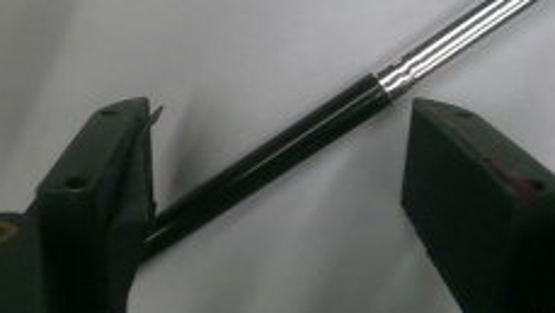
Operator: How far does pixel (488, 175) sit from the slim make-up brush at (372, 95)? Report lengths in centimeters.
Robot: 3.7
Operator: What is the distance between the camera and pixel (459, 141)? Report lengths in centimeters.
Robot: 7.9
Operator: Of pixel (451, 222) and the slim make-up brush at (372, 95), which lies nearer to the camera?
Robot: pixel (451, 222)
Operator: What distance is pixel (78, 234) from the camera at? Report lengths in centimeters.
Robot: 6.6
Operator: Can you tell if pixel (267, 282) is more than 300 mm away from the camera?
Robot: no
